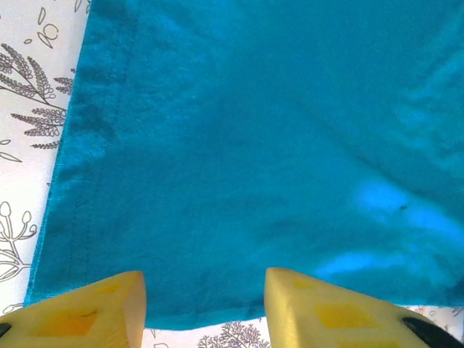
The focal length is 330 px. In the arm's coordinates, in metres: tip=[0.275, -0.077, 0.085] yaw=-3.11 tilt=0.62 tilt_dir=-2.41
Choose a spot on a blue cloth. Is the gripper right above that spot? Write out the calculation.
Blue cloth: at (266, 115)
Spot straight below the gripper: (133, 231)
Gap right in the image ~ 0.077 m
Gap up in the image ~ 0.057 m
Image right, in the arm's axes = (cos(yaw), sin(yaw)) = (cos(-3.11), sin(-3.11)) = (-1.000, -0.032)
Image up, in the arm's axes = (-sin(yaw), cos(yaw)) = (0.032, -1.000)
Move = gap right * image right + gap up * image up = 0.077 * (-1.000, -0.032) + 0.057 * (0.032, -1.000) = (-0.075, -0.059) m
New position = tip + move = (0.275, -0.077) + (-0.075, -0.059) = (0.200, -0.136) m
Length of the move = sqrt((-0.075)**2 + (-0.059)**2) = 0.095 m
Lined up (within 0.02 m)? 0.095 >= 0.02, so no
